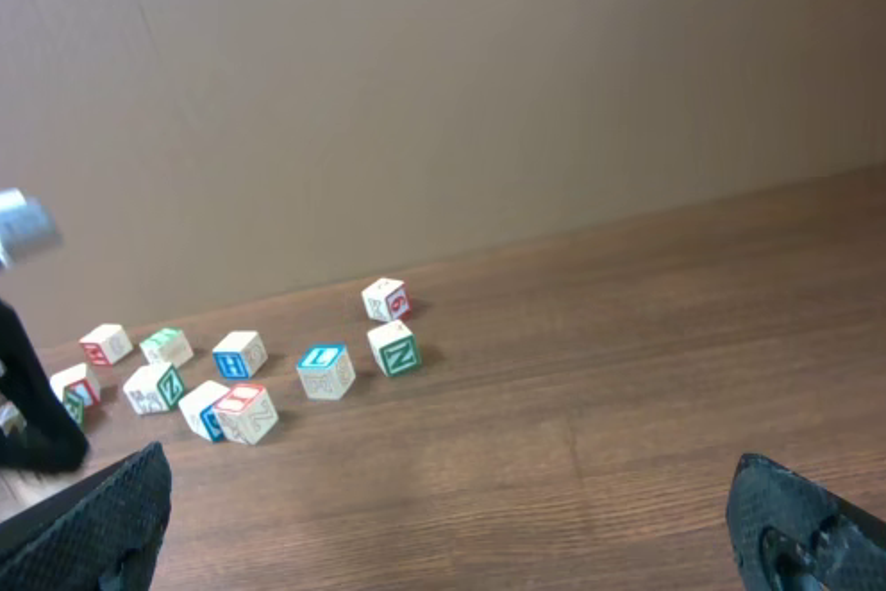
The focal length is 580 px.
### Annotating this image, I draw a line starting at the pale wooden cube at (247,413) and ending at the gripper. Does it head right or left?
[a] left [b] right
[b]

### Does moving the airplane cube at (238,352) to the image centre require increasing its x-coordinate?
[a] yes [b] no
[a]

